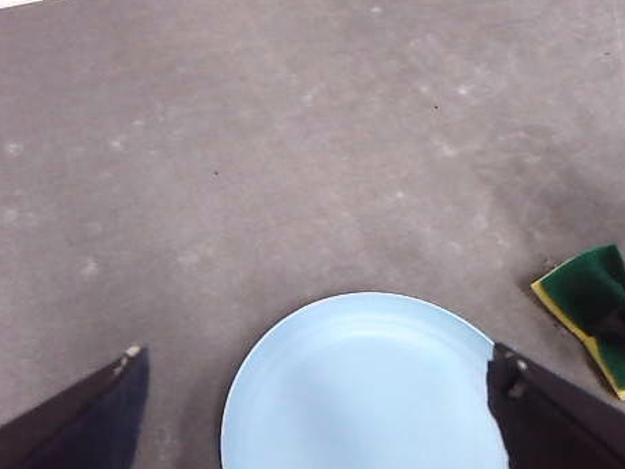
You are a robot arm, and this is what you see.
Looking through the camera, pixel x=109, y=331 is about 17.1 in away.
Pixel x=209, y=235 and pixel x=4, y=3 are 13.9 in apart.
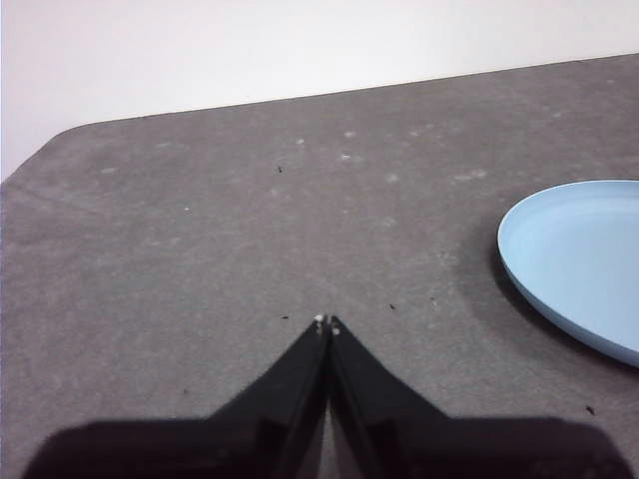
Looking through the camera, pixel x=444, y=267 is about 13.3 in away.
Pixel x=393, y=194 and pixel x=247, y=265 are 6.5 in apart.
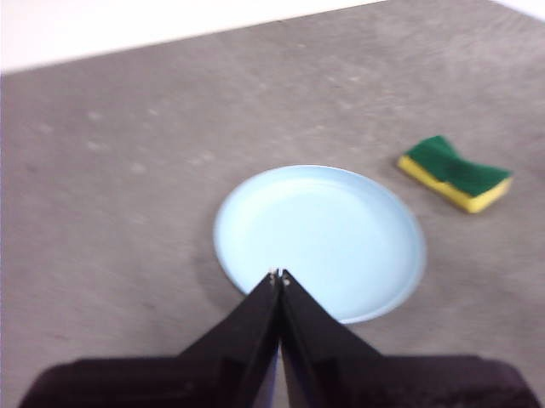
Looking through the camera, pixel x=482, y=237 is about 16.5 in away.
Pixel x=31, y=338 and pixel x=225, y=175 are 10.1 in apart.
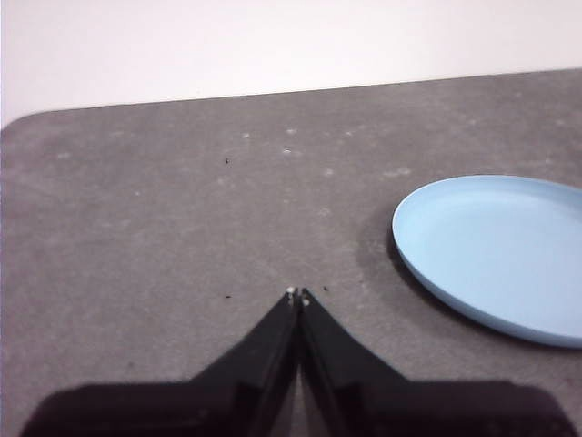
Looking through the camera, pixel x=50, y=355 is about 10.4 in away.
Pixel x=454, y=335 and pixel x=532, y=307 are 2.5 in apart.
